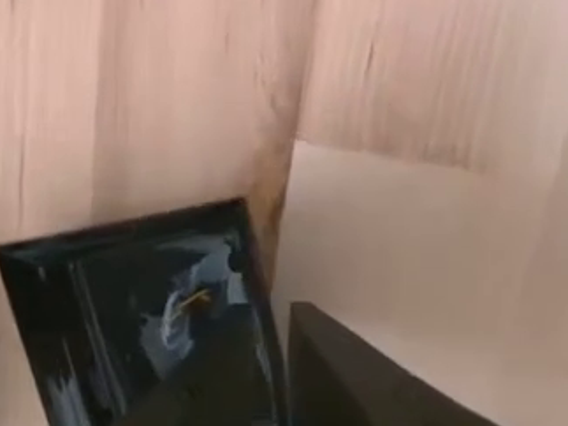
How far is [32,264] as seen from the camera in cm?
12.5

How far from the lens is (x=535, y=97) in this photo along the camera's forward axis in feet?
0.335

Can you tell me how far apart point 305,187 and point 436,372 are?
0.046 m

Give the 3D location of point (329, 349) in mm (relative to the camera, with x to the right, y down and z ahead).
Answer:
(6, 20, 84)

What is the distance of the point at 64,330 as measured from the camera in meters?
0.124

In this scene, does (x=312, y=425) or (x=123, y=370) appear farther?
(x=123, y=370)

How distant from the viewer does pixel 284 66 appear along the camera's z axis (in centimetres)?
11.2

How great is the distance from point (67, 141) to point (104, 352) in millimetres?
50

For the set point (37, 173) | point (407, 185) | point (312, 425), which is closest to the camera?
point (312, 425)

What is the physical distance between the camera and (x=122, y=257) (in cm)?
11.9

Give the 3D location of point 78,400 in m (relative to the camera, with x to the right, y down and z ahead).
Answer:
(-0.048, 0.044, 0.127)

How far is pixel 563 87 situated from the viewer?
0.330 feet

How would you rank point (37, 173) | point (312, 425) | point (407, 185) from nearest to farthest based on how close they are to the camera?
1. point (312, 425)
2. point (407, 185)
3. point (37, 173)

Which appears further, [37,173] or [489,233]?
[37,173]

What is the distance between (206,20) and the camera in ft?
0.376

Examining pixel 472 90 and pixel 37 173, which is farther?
pixel 37 173

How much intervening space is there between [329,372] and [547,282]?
0.051 meters

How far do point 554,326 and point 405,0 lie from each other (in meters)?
0.065

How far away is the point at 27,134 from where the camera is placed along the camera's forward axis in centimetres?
13.2

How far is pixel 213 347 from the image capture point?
3.23 inches

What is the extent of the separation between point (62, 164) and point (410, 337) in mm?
87

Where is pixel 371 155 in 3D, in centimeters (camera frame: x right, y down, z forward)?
(1.6, -1.1, 11.1)

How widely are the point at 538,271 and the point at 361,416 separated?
0.182ft
